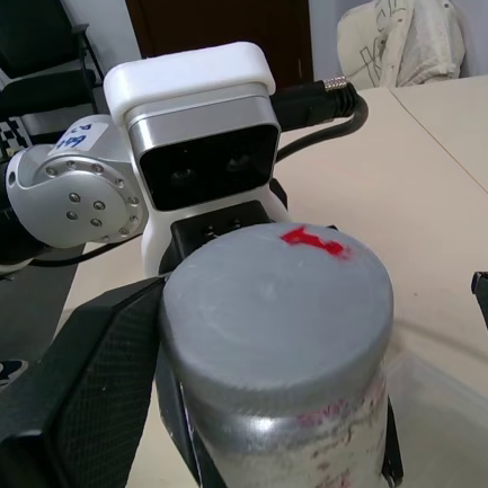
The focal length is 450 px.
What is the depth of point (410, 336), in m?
0.307
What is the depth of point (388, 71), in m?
1.214
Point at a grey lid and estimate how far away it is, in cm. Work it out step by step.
Pixel: (277, 312)
Edge pixels: (161, 318), (391, 318)
Size in pixels = 391 - 161 = 230 px
Real size ≈ 4.5 cm
Depth = focal length * real size / size in pixels = 450 * 4.5 / 230 = 8.8 cm
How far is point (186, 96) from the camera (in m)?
0.119
